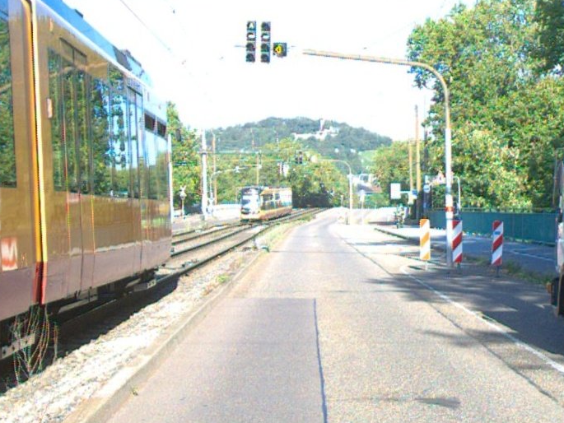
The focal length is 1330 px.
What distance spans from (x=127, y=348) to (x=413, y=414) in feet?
15.5

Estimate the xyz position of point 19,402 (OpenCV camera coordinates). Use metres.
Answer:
(-1.99, 1.38, 10.22)

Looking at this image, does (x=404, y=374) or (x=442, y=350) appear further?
(x=442, y=350)

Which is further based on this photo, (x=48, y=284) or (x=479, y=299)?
(x=479, y=299)

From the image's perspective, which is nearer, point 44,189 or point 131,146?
point 44,189

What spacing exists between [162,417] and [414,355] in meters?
4.78

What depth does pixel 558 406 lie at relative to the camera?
34.4 feet

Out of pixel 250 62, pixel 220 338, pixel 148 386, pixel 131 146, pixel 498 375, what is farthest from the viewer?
pixel 250 62

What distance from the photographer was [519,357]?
13.9 m

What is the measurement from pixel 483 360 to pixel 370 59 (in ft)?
78.1

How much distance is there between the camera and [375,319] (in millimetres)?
18392

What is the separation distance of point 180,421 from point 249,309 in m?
10.6

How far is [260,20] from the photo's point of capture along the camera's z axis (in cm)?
3643

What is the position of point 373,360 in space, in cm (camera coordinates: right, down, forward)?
(93, 144, 1348)

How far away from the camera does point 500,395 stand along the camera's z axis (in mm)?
11089

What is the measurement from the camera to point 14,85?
11413mm

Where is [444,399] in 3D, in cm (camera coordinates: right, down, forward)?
(134, 148, 1092)

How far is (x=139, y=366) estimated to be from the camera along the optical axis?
11.8 m

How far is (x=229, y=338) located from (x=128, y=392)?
4795 millimetres

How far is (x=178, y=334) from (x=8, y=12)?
5.16m

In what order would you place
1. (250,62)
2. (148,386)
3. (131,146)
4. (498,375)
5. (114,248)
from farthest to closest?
(250,62) → (131,146) → (114,248) → (498,375) → (148,386)

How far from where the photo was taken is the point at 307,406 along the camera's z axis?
10.4 meters

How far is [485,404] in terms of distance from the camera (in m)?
10.5
